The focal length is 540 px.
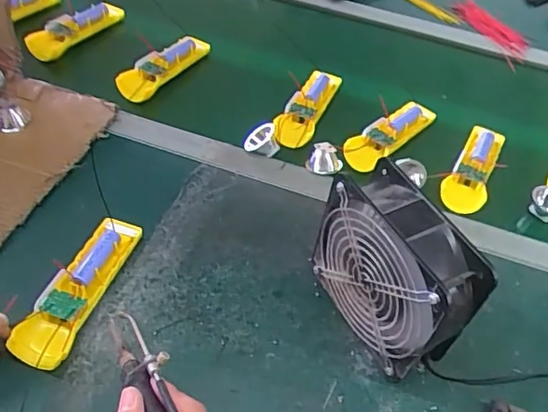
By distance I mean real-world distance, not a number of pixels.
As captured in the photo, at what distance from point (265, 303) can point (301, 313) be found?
0.037m

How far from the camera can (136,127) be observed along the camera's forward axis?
0.698 m

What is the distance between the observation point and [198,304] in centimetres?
53.5

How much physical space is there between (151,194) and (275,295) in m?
0.190

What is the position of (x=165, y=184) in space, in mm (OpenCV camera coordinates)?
(-127, -25, 634)

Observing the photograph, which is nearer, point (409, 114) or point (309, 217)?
point (309, 217)

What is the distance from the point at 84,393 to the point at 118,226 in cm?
16.9

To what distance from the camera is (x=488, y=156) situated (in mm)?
678

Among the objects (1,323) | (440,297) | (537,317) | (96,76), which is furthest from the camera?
(96,76)

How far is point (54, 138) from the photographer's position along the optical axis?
66.0cm

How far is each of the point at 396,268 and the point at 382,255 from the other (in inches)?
0.74

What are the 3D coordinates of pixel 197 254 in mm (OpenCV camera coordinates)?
(-81, 52, 574)

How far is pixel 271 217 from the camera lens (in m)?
0.612

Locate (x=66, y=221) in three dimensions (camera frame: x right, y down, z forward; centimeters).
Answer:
(-21.9, 1.6, 57.2)

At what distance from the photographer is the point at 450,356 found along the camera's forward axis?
20.20 inches

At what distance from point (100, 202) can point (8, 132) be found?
0.590ft

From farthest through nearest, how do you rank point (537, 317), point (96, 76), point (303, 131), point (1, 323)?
1. point (96, 76)
2. point (303, 131)
3. point (537, 317)
4. point (1, 323)

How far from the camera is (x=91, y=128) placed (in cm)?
68.1

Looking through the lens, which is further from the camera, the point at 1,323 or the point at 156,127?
the point at 156,127

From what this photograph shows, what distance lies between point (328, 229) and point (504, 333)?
20.8cm

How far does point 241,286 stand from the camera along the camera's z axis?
0.553m

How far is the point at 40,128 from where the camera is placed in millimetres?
670

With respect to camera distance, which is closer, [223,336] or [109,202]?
[223,336]
